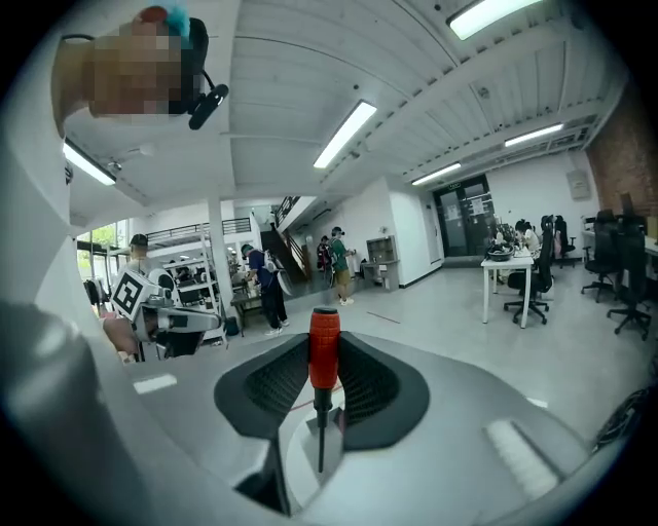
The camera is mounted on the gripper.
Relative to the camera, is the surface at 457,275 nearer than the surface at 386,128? no
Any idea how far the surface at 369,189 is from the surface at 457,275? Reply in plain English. Roughly 3.14 m.
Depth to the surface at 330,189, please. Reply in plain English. The surface at 330,189 sits about 3.60 m away.
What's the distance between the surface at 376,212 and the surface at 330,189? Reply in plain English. About 1.28 m apart.
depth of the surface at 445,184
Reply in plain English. Somewhere near 3.44 m.
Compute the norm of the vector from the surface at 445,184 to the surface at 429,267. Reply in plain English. About 2.39 m, straight-line.
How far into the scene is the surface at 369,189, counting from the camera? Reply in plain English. Somewhere near 3.76 m.
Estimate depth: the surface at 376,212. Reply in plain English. 3.70 m, roughly.
